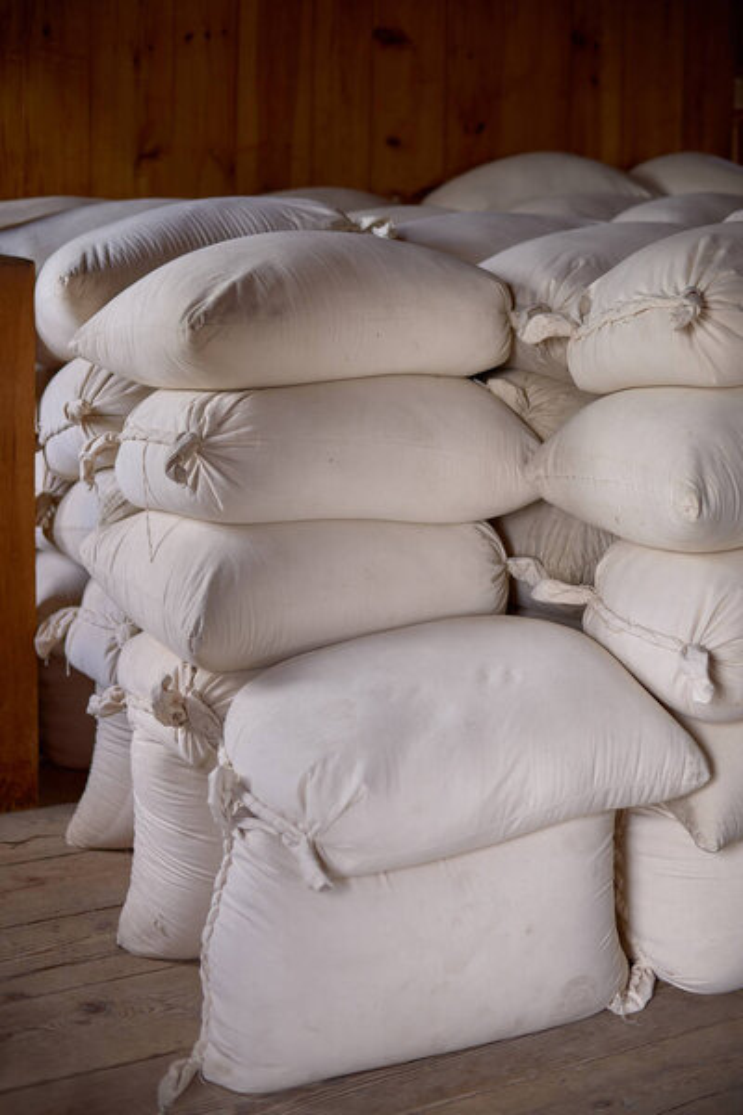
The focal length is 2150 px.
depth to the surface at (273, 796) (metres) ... 2.97
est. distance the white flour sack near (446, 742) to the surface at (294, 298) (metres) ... 0.71
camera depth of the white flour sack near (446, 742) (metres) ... 3.01
